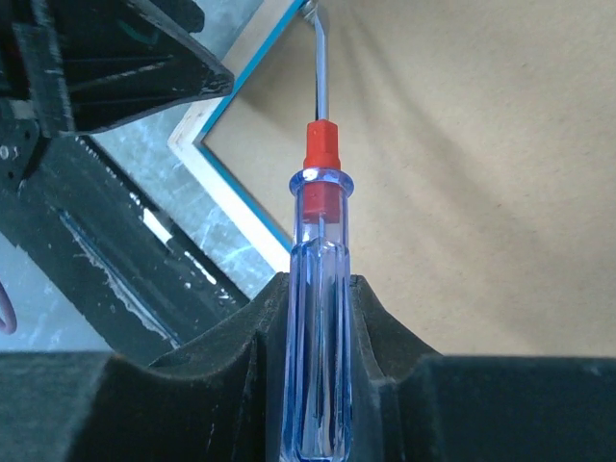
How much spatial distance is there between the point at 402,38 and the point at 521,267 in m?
0.14

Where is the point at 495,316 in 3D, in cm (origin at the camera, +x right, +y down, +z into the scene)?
(10.2, 4.6, 22.0)

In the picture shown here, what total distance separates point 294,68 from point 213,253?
13.3cm

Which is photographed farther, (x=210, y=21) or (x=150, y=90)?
(x=210, y=21)

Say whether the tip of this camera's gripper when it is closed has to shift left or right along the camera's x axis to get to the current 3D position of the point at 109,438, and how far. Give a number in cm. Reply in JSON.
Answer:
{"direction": "left", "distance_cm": 1.9}

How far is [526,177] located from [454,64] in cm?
6.8

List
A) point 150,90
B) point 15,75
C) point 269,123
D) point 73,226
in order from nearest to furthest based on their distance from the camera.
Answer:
point 15,75
point 150,90
point 269,123
point 73,226

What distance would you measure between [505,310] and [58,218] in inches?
13.18

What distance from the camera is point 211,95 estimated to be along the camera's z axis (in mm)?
212

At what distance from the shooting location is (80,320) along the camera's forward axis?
0.36 m

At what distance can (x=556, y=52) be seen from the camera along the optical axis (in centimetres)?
18.6

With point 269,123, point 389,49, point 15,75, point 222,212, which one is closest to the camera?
point 15,75

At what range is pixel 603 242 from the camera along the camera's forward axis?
0.631 feet

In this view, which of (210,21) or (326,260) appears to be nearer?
(326,260)

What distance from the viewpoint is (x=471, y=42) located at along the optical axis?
0.20m

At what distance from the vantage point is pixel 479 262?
8.61 inches

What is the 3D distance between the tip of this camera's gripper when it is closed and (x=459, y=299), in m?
0.11

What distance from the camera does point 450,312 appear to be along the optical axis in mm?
230

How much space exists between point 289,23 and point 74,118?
0.13m

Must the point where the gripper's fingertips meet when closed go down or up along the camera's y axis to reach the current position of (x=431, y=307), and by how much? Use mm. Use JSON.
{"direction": "down", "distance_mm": 26}

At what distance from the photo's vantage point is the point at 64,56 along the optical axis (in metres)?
0.17

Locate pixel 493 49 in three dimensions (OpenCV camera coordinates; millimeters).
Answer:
(91, -89, 198)

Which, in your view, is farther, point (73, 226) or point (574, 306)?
point (73, 226)

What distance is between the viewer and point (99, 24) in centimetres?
16.3

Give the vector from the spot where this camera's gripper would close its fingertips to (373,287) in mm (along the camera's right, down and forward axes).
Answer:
(34, 15, 97)

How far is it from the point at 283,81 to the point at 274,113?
1.9 centimetres

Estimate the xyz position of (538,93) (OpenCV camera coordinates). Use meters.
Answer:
(0.111, -0.066, 0.193)
